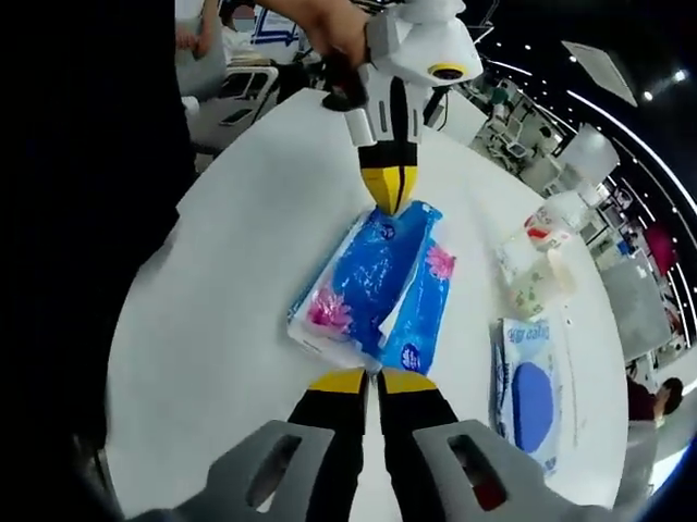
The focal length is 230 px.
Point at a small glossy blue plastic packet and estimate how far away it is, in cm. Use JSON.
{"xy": [371, 310], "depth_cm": 16.3}
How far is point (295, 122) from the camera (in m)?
0.339
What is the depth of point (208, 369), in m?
0.125
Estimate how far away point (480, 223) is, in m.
0.348
